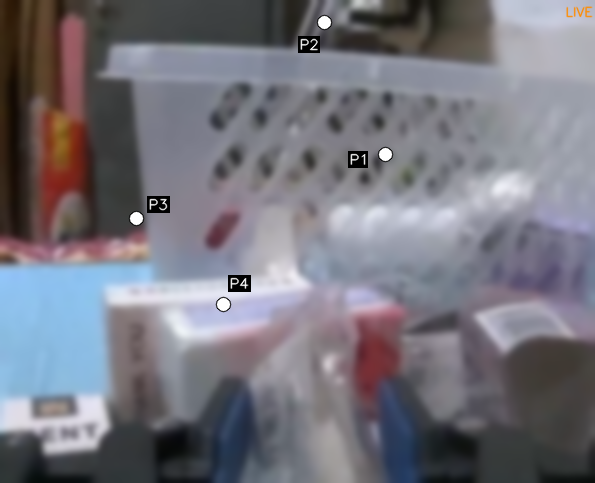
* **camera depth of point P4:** 0.20 m
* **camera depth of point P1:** 0.29 m
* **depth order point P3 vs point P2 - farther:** point P3
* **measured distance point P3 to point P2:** 1.22 m
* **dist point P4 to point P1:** 0.12 m
